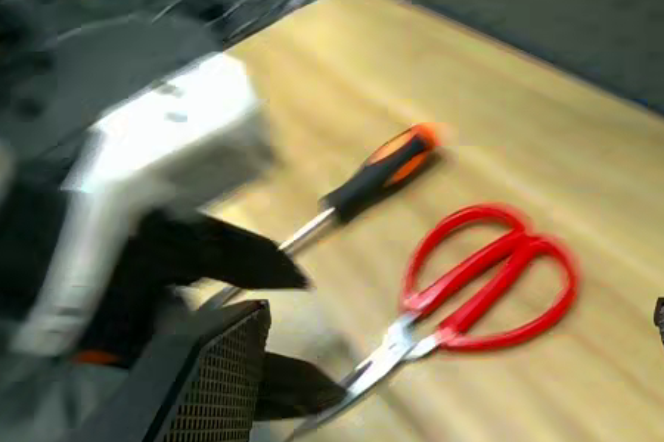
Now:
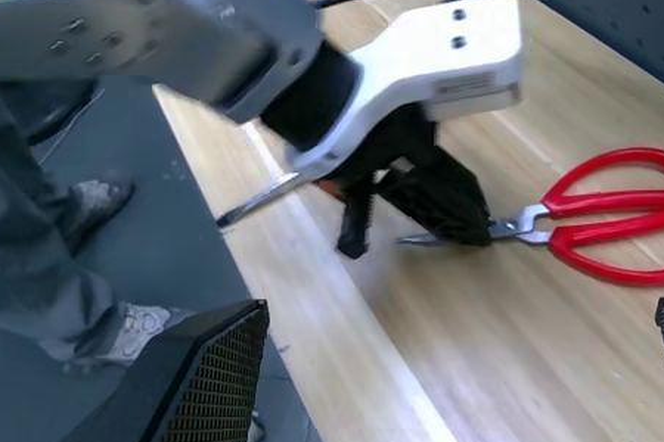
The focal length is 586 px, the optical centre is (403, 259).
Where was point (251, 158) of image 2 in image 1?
hidden
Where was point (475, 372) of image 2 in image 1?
out of view
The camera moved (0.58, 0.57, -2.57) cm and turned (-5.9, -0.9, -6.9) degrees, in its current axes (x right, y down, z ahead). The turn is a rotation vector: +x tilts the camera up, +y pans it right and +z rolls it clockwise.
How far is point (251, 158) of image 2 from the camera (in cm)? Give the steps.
In image 1: hidden, so can't triangulate
Depth by eye ~ 43.3 cm
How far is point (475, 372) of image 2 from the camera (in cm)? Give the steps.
In image 1: out of view, so can't triangulate
Depth by eye ~ 31.2 cm
